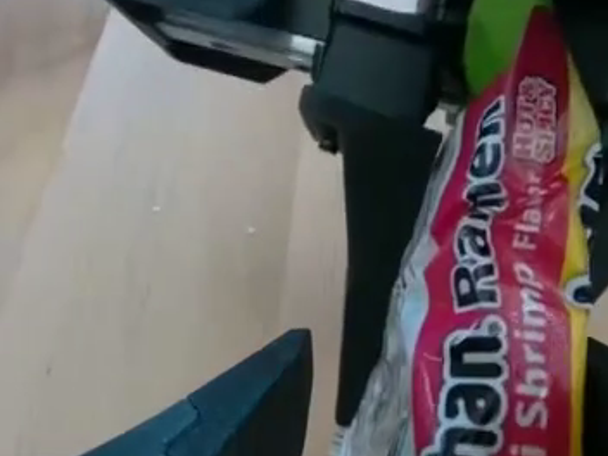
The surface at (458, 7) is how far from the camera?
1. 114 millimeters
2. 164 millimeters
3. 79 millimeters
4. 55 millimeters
1
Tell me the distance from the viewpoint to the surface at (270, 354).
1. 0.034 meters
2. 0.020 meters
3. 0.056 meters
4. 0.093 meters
4
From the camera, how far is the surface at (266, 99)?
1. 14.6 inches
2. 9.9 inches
2
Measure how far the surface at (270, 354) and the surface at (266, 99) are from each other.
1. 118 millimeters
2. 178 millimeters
2
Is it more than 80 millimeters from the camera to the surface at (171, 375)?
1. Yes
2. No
1
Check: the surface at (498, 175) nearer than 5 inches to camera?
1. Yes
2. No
1
